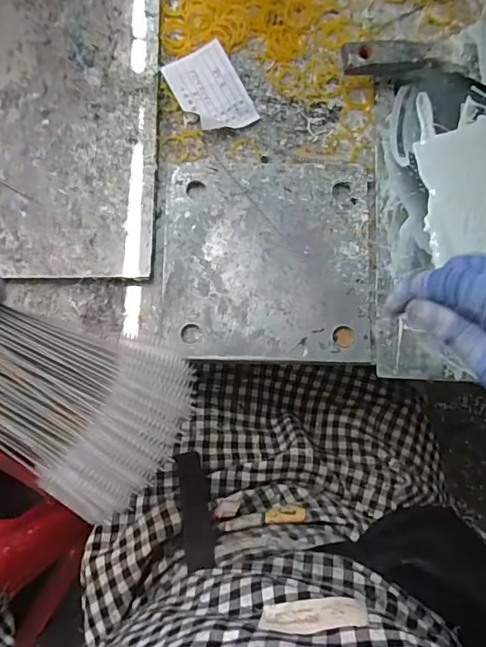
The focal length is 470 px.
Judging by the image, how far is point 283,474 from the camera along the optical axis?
1.596ft

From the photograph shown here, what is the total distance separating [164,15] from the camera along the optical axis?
0.47m

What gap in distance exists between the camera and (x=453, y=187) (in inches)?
17.56

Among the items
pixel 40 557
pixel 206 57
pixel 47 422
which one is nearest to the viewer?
pixel 47 422

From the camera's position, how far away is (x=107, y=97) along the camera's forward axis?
1.488 feet

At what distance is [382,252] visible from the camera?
1.445 ft

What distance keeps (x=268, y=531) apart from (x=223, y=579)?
0.09m

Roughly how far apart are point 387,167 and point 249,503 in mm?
361

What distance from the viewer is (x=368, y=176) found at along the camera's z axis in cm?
45.0

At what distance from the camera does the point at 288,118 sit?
1.520 ft

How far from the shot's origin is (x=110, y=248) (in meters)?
0.44

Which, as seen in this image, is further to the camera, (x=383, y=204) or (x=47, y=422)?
(x=383, y=204)

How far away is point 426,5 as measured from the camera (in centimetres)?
47.6

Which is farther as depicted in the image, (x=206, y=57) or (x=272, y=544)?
(x=206, y=57)

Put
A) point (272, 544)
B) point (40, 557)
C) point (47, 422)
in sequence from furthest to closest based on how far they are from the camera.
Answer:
point (40, 557)
point (272, 544)
point (47, 422)

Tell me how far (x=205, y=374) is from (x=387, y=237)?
0.846 ft

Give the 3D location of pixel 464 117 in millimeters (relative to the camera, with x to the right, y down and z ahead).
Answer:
(216, -201, 455)

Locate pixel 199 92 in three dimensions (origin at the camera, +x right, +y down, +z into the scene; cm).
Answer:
(-4.3, -22.9, 46.0)

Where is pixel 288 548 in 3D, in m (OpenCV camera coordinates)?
(0.041, 0.201, 0.417)

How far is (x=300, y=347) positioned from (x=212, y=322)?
8.5 centimetres

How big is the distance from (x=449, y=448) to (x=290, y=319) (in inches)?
33.77

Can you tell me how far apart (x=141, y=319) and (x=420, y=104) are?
1.122ft

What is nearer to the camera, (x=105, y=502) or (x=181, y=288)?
(x=105, y=502)
